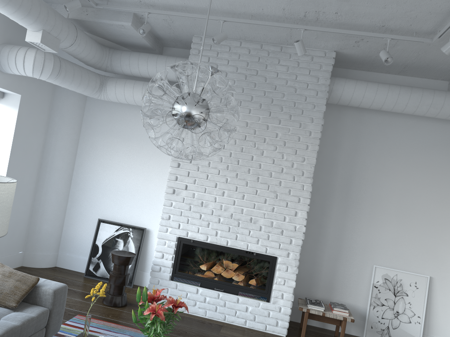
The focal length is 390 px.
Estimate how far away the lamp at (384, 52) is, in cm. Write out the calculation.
Opposite edges: (387, 38), (390, 64)
Actual span ≈ 23.8 cm
Span in pixels = √((390 − 387)² + (64 − 38)²) = 26 px
Depth = focal length × actual span ÷ span in pixels = 390 × 23.8 ÷ 26 = 357.0 cm
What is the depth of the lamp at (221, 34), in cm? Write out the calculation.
Opposite edges: (224, 21), (214, 44)
Actual span ≈ 24.6 cm
Span in pixels = √((224 − 214)² + (44 − 21)²) = 25 px
Depth = focal length × actual span ÷ span in pixels = 390 × 24.6 ÷ 25 = 383.8 cm
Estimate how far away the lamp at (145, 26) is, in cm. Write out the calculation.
Opposite edges: (148, 13), (138, 33)
Actual span ≈ 22.8 cm
Span in pixels = √((148 − 138)² + (33 − 13)²) = 22 px
Depth = focal length × actual span ÷ span in pixels = 390 × 22.8 ÷ 22 = 404.2 cm
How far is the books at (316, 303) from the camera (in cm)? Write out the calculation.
Opposite edges: (305, 302), (324, 306)
Actual span ≈ 22.0 cm
Span in pixels = √((324 − 305)² + (306 − 302)²) = 19 px
Depth = focal length × actual span ÷ span in pixels = 390 × 22.0 ÷ 19 = 451.6 cm
